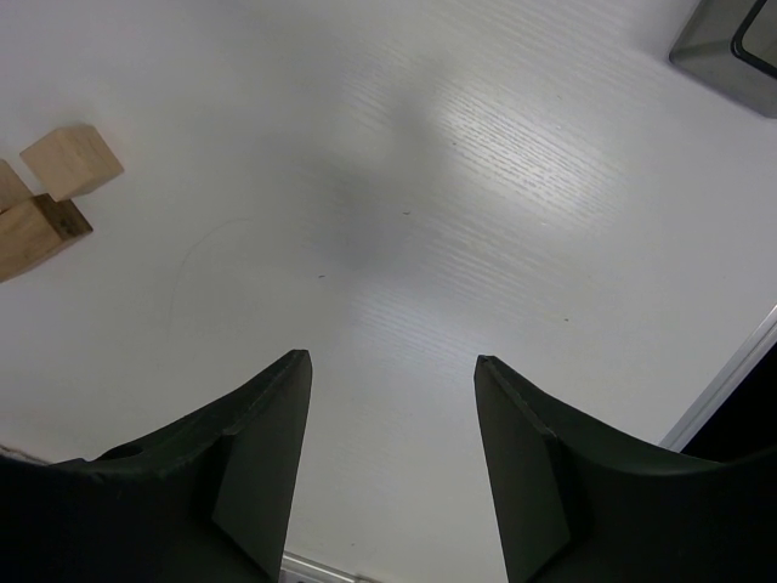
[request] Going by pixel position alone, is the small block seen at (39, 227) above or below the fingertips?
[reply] The small block seen at (39, 227) appears above the fingertips in the frame.
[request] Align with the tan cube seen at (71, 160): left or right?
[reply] left
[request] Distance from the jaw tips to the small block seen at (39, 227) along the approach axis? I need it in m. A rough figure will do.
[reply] Approximately 0.13 m.
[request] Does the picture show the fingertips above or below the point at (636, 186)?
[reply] In the picture, the fingertips are below the point at (636, 186).
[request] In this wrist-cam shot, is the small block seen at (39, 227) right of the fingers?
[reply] no
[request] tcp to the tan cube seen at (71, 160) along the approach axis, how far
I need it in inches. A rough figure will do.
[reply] 6 in from the fingertips.
